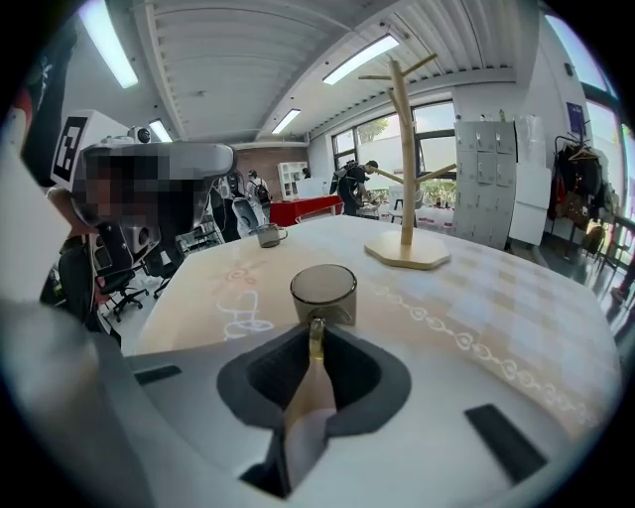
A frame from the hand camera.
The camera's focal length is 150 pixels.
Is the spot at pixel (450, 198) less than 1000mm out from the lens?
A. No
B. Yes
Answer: A
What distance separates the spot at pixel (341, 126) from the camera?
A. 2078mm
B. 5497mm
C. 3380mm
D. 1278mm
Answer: C
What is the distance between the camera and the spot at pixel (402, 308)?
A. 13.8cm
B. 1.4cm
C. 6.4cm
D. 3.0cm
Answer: A
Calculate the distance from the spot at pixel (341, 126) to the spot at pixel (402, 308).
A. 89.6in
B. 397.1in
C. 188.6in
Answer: C
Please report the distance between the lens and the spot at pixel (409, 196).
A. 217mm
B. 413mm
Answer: A
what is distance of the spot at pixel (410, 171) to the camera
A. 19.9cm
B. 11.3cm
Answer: A
